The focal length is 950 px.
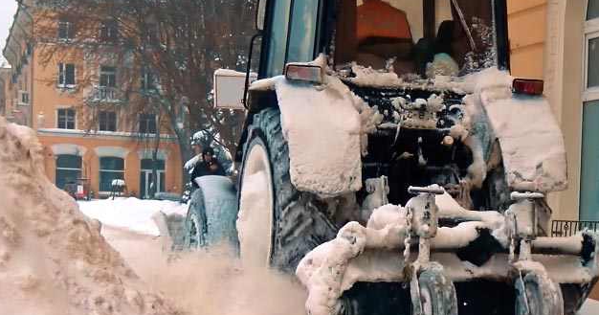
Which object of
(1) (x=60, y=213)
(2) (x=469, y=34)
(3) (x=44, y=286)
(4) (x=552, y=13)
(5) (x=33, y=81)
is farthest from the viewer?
(5) (x=33, y=81)

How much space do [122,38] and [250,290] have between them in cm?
1673

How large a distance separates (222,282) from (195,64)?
13.9 metres

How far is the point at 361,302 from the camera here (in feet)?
16.7

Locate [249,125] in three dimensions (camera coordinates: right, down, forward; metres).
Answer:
(-0.34, -0.21, 6.36)

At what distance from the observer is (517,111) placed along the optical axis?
5.61 m

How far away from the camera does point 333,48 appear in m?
5.88

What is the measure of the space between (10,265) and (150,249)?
558 cm

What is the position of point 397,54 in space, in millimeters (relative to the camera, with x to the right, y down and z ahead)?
(625, -659, 6079)

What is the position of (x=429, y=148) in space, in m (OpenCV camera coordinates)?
(0.80, -0.05, 5.88)

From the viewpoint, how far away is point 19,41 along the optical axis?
38.1 metres

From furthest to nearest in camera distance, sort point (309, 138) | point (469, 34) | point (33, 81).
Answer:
1. point (33, 81)
2. point (469, 34)
3. point (309, 138)

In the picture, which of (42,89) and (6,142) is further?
(42,89)

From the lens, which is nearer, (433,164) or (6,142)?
(6,142)

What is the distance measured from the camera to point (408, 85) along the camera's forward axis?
232 inches

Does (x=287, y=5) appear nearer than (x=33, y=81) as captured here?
Yes

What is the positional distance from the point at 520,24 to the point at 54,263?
864 cm

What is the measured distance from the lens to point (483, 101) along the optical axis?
5708 mm

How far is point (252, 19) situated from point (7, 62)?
33113mm

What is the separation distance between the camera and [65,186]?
1930 inches

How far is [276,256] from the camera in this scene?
5.53 m

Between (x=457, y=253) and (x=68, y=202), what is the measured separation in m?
2.49

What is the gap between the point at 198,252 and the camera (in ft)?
21.6
